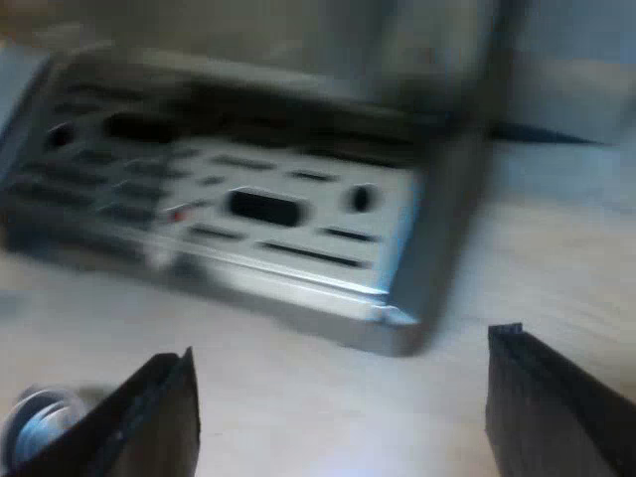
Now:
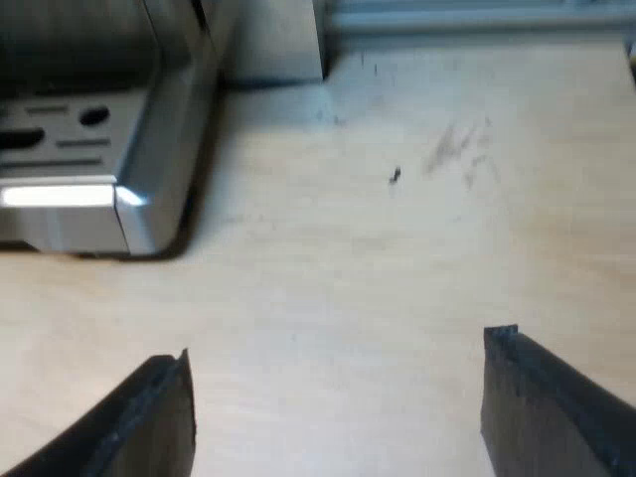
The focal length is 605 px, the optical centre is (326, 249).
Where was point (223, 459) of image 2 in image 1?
out of view
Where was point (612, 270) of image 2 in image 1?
out of view
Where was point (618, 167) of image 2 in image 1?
out of view
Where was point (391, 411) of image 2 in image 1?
out of view
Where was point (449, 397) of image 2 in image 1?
out of view
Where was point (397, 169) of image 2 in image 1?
out of view
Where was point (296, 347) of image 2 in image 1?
out of view
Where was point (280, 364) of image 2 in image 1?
out of view
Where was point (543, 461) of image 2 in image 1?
on the gripper
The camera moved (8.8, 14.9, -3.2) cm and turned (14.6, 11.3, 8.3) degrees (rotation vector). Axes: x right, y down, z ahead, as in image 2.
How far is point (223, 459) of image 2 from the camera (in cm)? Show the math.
Same point in image 1: out of view, so can't triangulate
Depth ≈ 30.6 cm
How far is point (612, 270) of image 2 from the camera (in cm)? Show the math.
Same point in image 1: out of view, so can't triangulate
Depth ≈ 34.4 cm
